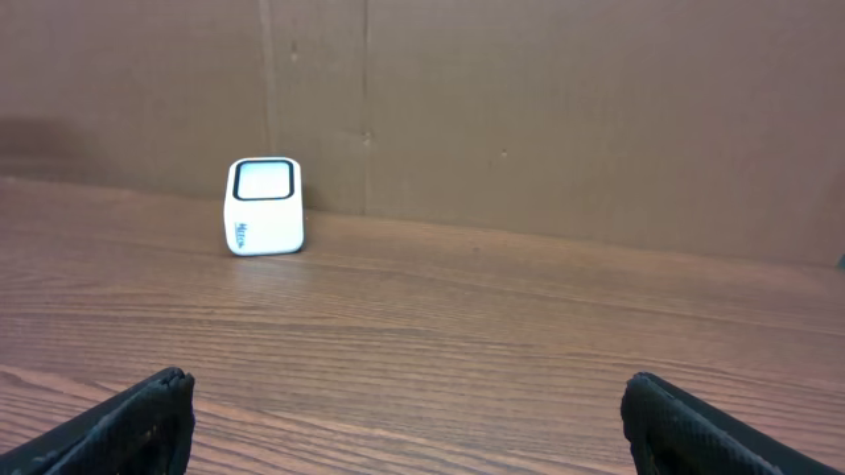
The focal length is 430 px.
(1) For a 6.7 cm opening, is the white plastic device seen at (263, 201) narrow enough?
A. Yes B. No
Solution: B. No
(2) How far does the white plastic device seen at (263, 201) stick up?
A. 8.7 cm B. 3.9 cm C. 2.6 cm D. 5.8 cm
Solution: A. 8.7 cm
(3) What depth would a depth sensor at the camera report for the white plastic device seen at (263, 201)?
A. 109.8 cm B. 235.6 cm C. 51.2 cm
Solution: C. 51.2 cm
